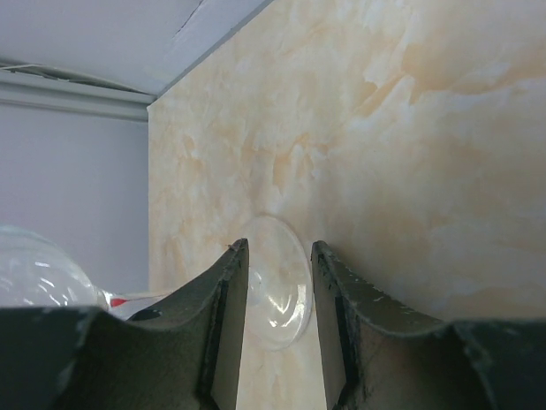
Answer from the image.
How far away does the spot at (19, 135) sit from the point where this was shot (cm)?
roughly 38.4 centimeters

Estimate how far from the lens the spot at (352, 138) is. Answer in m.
roughly 0.136 meters

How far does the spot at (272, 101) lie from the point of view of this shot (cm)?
roughly 18.4 centimeters

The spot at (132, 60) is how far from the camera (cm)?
roughly 35.1 centimeters

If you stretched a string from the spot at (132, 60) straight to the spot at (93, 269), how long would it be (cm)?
roughly 24.9 centimeters

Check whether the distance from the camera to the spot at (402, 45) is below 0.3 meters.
yes

